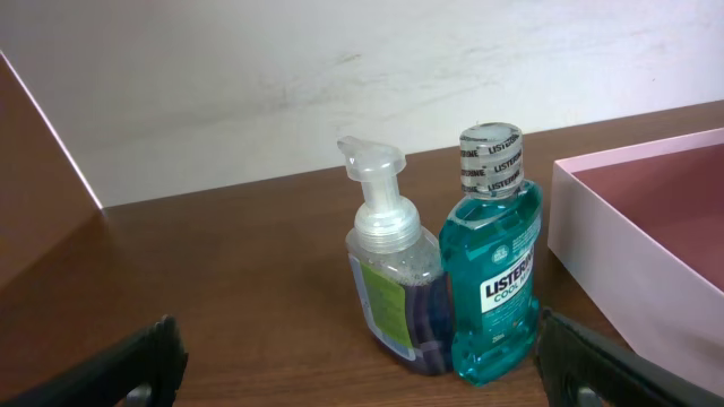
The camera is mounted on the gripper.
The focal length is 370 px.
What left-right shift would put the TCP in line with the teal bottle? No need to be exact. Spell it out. right: seven centimetres
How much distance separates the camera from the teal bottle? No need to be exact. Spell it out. twenty centimetres
